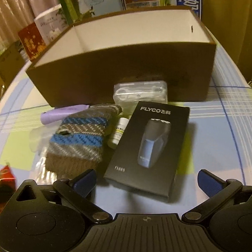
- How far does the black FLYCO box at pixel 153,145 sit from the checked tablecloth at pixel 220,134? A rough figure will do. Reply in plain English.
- Estimated: 0.12 m.
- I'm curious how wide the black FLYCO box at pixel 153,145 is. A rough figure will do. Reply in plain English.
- It measures about 0.08 m.
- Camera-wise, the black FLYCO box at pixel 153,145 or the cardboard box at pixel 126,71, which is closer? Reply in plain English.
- It's the black FLYCO box.
